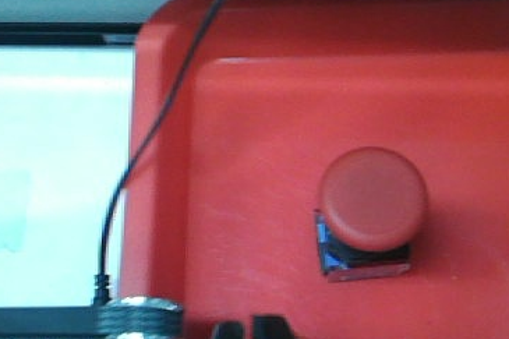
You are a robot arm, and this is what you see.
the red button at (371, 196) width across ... 3.6 cm
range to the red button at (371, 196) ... 23.6 cm
